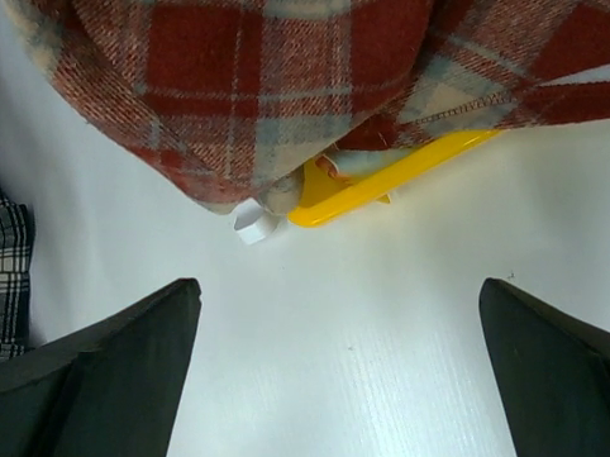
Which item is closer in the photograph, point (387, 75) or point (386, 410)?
point (387, 75)

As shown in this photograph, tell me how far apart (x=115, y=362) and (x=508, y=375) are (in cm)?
9.3

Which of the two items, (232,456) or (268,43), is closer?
(268,43)

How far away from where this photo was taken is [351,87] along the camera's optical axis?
0.22 metres

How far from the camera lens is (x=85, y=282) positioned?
470 millimetres

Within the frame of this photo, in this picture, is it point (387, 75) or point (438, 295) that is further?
point (438, 295)

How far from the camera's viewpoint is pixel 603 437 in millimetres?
78

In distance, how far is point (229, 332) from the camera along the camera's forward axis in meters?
0.39

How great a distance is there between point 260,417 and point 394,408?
108 millimetres

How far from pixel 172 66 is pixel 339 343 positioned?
0.22m

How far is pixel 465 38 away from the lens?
24.3 centimetres

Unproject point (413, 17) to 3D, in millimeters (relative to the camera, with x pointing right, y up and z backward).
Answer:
(47, 92, -211)

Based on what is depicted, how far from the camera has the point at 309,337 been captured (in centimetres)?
36.0

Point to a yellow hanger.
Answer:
(377, 176)

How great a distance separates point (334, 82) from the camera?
0.731 ft

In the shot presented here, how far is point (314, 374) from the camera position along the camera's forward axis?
14.08 inches

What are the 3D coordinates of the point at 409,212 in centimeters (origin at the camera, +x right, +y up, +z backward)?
(7.0, 1.1, -32.7)

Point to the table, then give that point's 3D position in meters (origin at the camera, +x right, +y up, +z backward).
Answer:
(339, 310), at (0.025, -0.058, -0.350)

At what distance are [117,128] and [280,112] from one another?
2.74 inches
